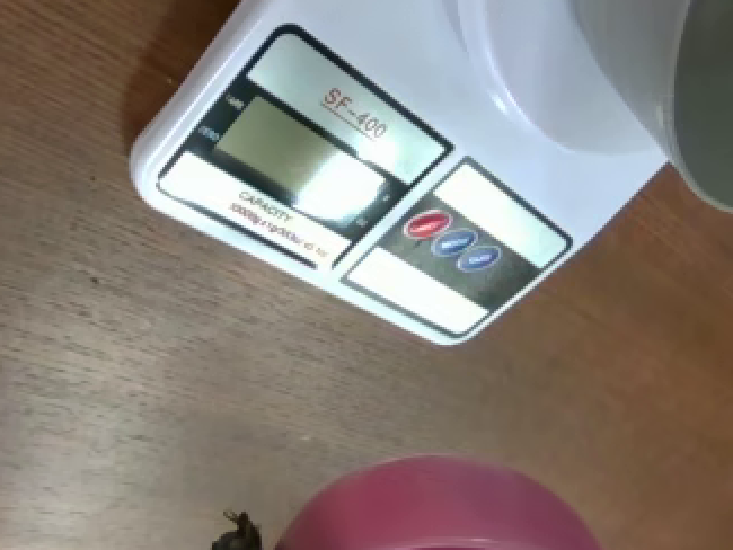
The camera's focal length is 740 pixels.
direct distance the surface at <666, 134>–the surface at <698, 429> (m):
0.36
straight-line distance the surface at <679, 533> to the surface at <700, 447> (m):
0.12
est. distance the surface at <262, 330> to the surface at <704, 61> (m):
0.16
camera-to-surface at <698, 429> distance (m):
0.47
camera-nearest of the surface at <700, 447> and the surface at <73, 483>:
surface at <73, 483>
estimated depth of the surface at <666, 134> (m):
0.16
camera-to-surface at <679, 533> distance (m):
0.57
